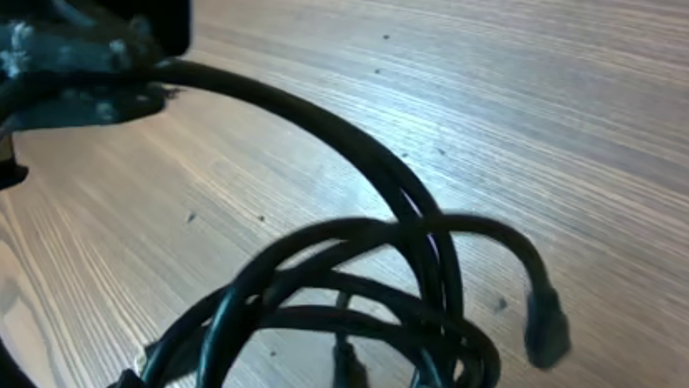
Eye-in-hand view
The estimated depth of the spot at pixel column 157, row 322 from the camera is 17.6 in.
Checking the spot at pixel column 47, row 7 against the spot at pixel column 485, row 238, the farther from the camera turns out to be the spot at pixel column 485, row 238.
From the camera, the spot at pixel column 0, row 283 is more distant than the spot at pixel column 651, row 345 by 13.1 in.
